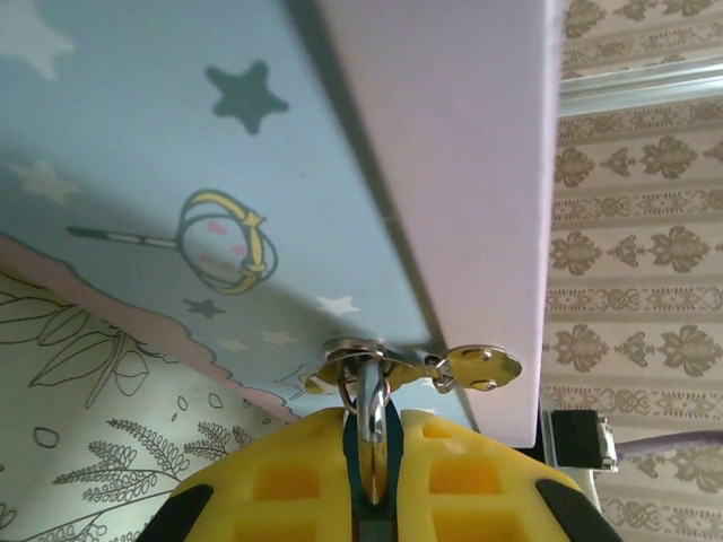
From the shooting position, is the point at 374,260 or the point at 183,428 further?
the point at 183,428

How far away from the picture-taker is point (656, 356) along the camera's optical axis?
0.59m

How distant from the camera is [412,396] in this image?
0.377ft

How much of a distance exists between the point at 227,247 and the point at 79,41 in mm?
31

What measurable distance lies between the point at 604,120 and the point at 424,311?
762 mm

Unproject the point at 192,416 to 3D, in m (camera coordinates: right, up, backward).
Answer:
(-0.046, -0.038, -0.116)

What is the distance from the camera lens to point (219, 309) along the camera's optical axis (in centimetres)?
8.2

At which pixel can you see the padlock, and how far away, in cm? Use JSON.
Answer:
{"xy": [373, 497], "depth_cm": 7.4}

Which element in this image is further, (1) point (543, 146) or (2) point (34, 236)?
(2) point (34, 236)

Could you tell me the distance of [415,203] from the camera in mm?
53

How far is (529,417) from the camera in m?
0.13

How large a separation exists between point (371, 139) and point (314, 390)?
85mm

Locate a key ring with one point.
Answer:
(345, 386)

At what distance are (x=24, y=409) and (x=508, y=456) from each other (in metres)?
0.08

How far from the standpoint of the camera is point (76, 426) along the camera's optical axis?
0.09 metres

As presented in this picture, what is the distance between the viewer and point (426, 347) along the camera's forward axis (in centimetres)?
8.3

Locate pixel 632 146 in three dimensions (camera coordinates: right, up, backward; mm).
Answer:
(409, 193, -668)

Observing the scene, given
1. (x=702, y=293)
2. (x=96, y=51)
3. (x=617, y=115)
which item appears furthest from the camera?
(x=617, y=115)

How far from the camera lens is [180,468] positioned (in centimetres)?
11.1
